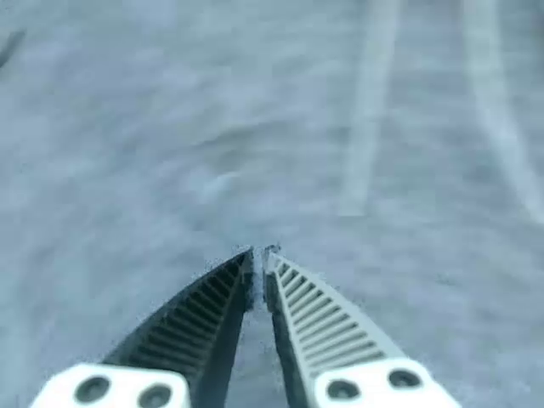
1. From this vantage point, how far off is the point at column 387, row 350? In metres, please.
I'd say 0.085 m.
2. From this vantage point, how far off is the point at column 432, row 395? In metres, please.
I'd say 0.072 m.
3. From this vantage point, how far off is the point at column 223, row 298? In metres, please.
I'd say 0.108 m.
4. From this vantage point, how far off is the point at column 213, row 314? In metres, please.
I'd say 0.101 m.
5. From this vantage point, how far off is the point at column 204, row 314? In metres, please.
I'd say 0.100 m.
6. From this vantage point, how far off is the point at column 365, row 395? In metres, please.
I'd say 0.072 m.
